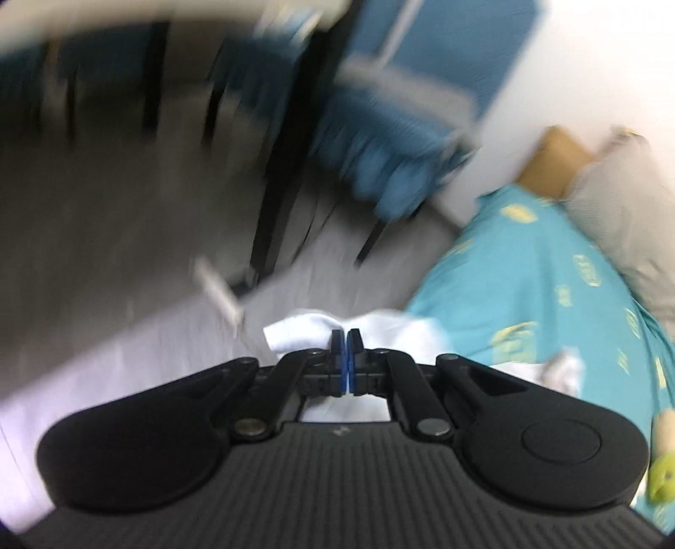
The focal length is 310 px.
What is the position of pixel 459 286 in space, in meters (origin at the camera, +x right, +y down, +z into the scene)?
(0.137, 0.028, 0.351)

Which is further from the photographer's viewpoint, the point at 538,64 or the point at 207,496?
the point at 538,64

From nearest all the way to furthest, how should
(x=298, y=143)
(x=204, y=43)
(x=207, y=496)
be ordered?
(x=207, y=496) → (x=298, y=143) → (x=204, y=43)

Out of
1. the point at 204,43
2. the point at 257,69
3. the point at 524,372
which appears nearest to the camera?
the point at 524,372

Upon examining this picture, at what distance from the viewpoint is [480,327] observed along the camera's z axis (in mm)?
300

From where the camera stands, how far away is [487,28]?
2.207ft

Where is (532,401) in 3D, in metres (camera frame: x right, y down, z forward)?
(0.046, 0.033, 0.061)

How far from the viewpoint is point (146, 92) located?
80.5cm

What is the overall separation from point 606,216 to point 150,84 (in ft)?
4.65

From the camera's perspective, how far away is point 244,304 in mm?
680

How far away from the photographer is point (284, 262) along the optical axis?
780mm

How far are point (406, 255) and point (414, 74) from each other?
22.92 inches

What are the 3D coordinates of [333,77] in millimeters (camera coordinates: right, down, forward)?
(-13, -269, 397)

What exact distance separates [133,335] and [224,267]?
276 millimetres

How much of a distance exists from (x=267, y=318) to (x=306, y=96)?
18.36 inches

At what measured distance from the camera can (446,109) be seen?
0.68 meters

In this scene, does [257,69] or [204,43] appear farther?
[204,43]

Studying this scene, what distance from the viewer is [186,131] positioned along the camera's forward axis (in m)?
1.02

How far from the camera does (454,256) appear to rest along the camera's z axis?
431mm

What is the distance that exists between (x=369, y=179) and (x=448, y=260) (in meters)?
0.37

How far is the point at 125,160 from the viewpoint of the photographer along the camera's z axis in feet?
2.72

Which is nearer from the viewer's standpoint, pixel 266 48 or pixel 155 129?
pixel 266 48

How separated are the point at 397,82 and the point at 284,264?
1.800 feet
